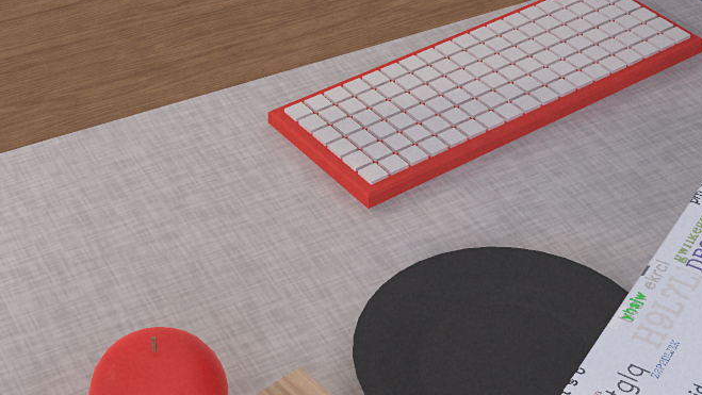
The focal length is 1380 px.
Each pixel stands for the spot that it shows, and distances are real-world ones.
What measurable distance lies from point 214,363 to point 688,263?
33.7cm

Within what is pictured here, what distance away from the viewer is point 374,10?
2.37 m

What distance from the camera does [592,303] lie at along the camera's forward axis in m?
0.92

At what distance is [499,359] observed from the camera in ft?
2.92

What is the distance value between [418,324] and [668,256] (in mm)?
366

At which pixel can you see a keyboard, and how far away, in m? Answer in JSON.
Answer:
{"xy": [480, 88], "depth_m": 1.099}

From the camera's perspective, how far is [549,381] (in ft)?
2.87

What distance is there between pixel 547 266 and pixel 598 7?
1.118 ft

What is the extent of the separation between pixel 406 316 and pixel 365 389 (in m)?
0.08

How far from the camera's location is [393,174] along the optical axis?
1.02 metres

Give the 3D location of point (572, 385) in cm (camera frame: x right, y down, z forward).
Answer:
(8.0, 6.8, 49.9)

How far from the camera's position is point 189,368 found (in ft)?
2.58

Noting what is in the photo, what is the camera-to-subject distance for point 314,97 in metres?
1.08

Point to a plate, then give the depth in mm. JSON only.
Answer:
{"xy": [479, 346], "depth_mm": 897}

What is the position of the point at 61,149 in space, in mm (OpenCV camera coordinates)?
(-223, -37, 1055)

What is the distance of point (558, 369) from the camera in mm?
883
